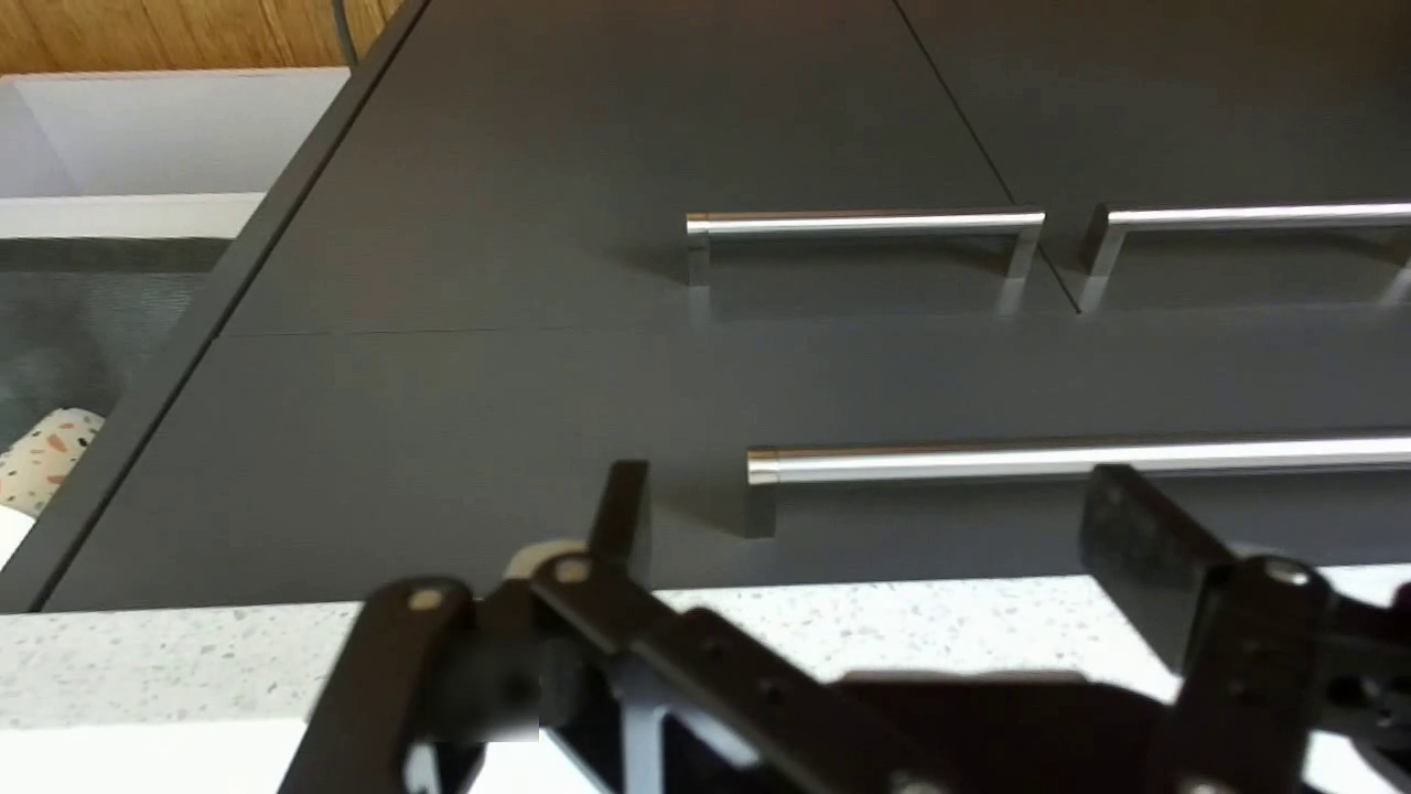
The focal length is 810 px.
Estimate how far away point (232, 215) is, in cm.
57.7
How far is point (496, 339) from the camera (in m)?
0.392
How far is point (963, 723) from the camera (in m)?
0.088
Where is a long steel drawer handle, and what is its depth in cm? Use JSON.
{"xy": [1374, 213], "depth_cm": 39.0}
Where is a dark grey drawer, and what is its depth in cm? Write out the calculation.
Pixel: (570, 122)
Edge pixels: (327, 167), (982, 156)
Apparent span = sqrt((982 - 327)^2 + (167 - 156)^2) = 655 px
Physical span: about 40.7 cm
Distance from the camera = focal length * physical span / apparent span = 810 * 40.7 / 655 = 50.3 cm
